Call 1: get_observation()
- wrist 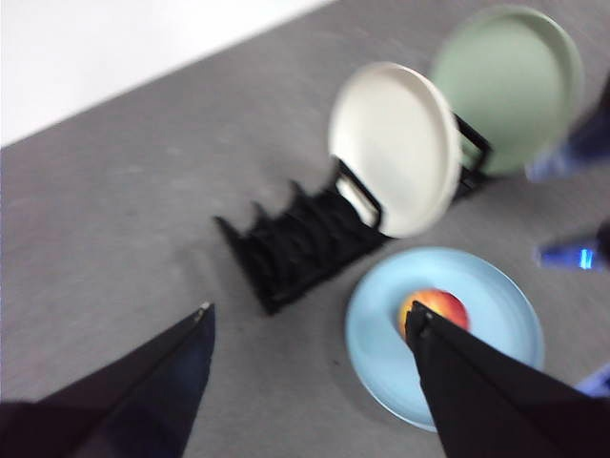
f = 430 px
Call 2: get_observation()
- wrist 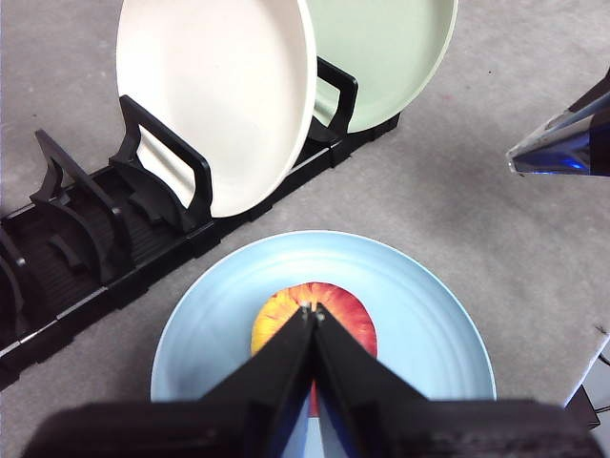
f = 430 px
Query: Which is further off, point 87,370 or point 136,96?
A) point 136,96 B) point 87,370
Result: A) point 136,96
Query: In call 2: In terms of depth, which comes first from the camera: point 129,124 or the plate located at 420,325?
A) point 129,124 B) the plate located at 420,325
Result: B) the plate located at 420,325
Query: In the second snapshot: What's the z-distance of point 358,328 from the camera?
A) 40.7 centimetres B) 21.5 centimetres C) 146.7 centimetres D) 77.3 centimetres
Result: B) 21.5 centimetres
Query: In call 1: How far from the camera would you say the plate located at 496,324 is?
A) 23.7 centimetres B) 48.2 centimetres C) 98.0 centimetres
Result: B) 48.2 centimetres
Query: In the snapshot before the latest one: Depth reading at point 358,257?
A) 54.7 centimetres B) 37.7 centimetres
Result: A) 54.7 centimetres
